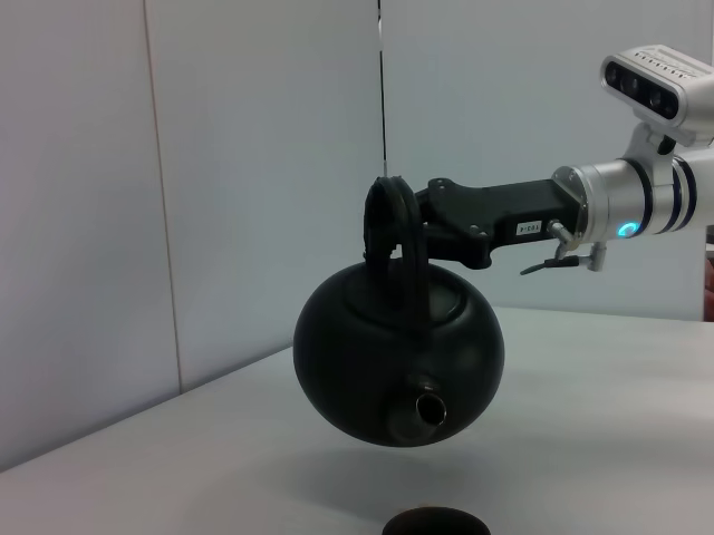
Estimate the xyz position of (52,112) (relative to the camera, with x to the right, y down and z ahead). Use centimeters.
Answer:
(-23.2, -12.4, 53.6)

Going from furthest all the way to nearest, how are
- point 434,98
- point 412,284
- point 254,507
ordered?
point 434,98 → point 254,507 → point 412,284

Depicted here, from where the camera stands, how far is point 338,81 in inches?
34.20

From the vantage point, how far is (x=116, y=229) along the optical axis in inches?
23.23

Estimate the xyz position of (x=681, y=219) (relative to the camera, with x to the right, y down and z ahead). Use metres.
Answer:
(0.223, -0.034, 0.462)

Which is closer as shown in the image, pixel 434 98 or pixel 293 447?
pixel 293 447

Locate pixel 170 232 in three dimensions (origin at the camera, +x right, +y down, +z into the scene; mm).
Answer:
(-169, -36, 641)

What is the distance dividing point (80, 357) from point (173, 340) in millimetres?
100

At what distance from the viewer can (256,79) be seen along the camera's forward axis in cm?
73.5

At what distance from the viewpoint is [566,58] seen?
2.730ft

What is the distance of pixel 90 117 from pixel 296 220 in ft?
0.952

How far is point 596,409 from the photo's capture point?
0.549 meters

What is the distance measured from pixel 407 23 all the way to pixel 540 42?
0.186 m

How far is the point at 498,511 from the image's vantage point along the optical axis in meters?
0.401

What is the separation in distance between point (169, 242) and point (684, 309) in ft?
1.973

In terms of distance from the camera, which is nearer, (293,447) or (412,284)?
(412,284)

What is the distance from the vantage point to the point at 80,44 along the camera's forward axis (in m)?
0.555

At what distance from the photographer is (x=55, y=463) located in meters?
0.505

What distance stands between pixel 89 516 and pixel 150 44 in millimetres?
404

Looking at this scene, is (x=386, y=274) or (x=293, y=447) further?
(x=293, y=447)

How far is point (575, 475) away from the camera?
44.0cm

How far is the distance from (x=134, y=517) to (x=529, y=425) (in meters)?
0.291

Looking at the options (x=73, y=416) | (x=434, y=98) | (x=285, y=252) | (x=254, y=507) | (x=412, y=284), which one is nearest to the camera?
(x=412, y=284)
